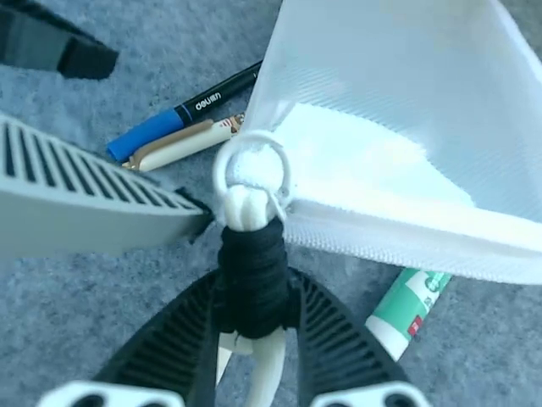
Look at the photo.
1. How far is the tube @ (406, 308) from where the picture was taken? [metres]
0.166 metres
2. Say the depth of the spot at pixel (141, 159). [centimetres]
19.0 centimetres
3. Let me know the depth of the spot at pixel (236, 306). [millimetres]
105 millimetres
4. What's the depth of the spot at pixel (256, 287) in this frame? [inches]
4.0 inches
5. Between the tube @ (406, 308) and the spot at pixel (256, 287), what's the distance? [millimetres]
91 millimetres
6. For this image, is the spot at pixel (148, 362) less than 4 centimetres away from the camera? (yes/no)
No
